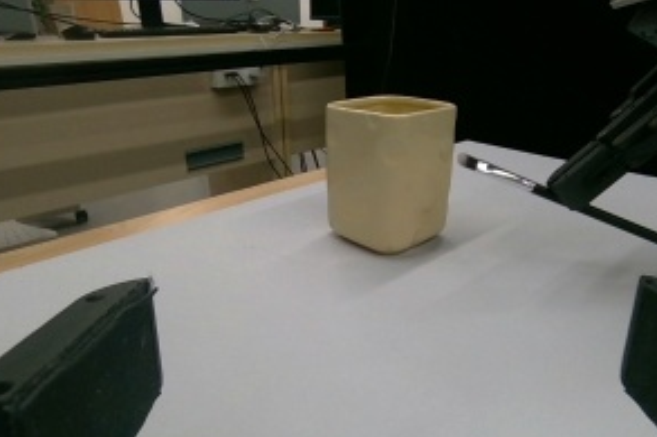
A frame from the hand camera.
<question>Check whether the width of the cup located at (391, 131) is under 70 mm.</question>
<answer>no</answer>
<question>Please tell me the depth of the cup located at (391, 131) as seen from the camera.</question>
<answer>around 34.3 cm</answer>
